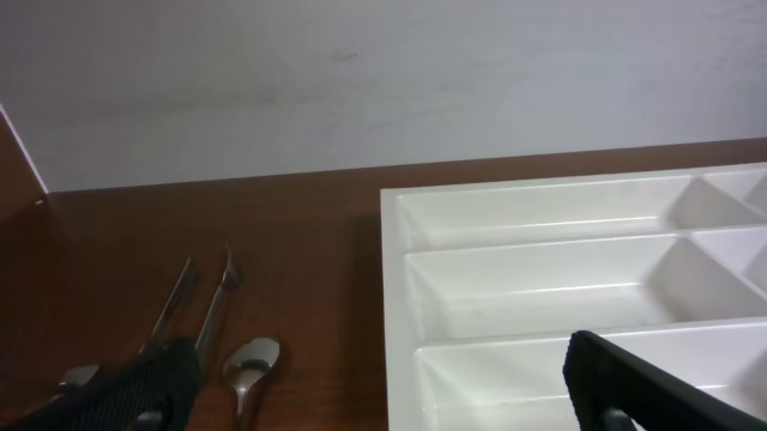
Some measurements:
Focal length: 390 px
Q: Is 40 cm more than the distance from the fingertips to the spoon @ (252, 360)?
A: yep
